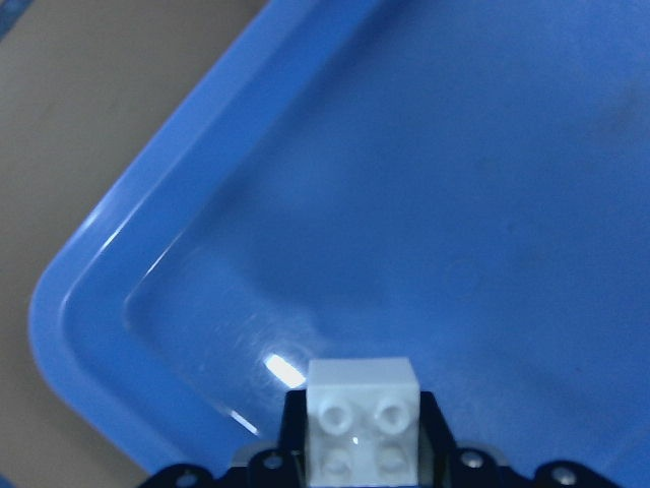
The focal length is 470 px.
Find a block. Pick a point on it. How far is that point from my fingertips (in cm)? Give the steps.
Where the fingertips would meet: at (364, 414), depth ≈ 16.0 cm
Block: at (362, 401), depth ≈ 13.8 cm
Forward = object depth - fingertip depth = 13.8 - 16.0 = -2.2 cm
Right of the fingertips ≈ -0.2 cm
Down from the fingertips ≈ -1.2 cm
Distance = √(forward² + right² + down²) = √((-2.2)² + (-0.2)² + (-1.2)²) = 2.5 cm
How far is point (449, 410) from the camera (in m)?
0.215
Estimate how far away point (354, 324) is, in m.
0.213
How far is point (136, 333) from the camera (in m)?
0.218
